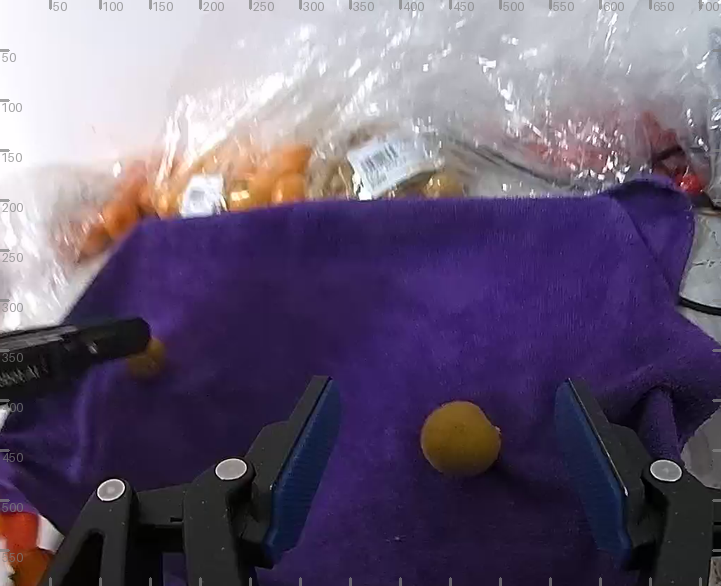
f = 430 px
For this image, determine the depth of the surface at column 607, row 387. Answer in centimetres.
12.5

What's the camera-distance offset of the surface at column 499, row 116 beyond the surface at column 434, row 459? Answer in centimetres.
9.8

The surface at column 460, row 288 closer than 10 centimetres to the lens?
No

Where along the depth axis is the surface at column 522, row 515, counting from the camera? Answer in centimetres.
12.5

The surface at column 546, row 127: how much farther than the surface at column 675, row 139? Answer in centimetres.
4.8

